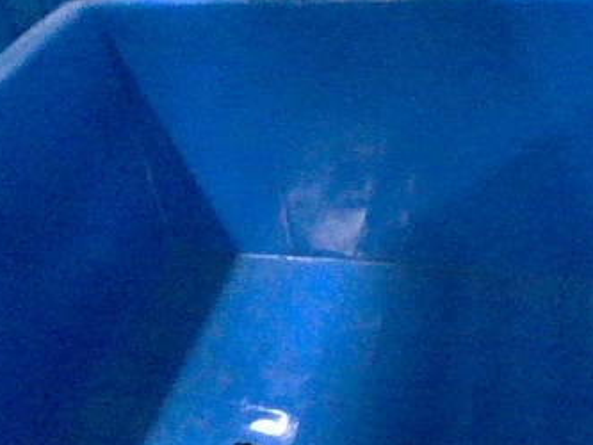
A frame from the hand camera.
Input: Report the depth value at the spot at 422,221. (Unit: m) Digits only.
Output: 0.420
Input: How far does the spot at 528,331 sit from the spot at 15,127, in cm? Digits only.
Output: 28.3
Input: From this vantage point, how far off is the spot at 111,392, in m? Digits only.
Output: 0.398
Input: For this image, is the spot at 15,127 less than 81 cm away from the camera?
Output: yes
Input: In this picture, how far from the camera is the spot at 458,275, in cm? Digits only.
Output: 42.9
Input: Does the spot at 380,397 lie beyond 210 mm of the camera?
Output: yes
